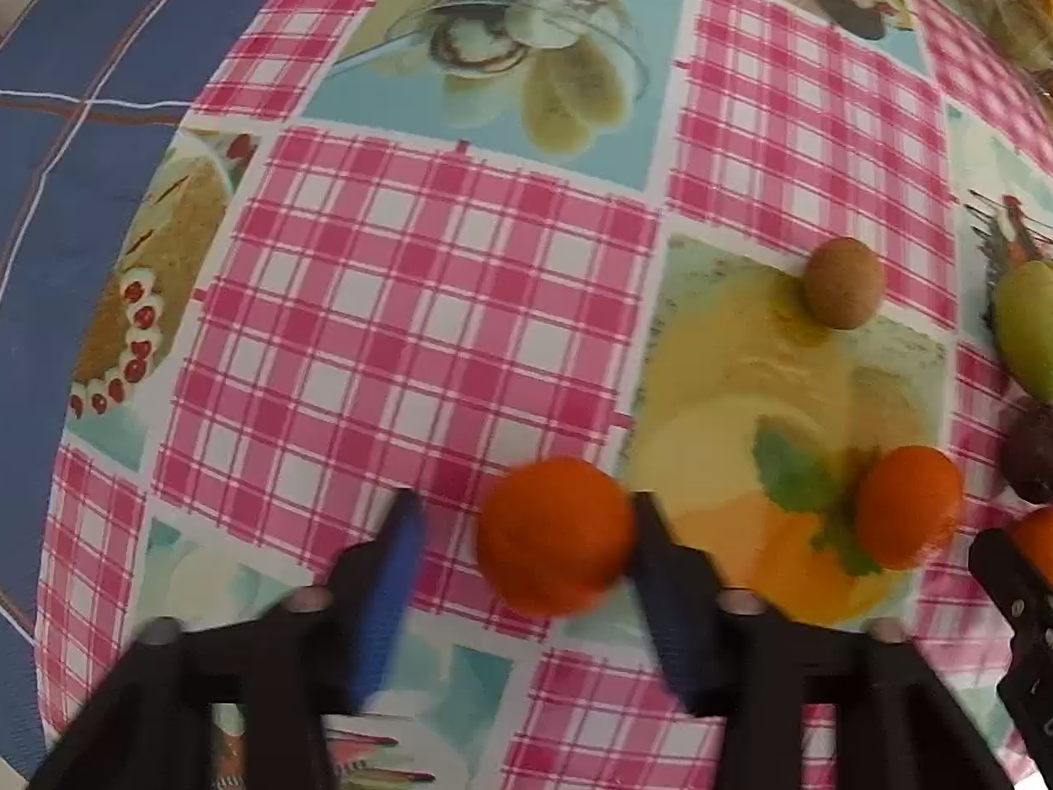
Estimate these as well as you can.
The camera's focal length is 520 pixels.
The small orange seen at (553, 523) measures 3 cm across.
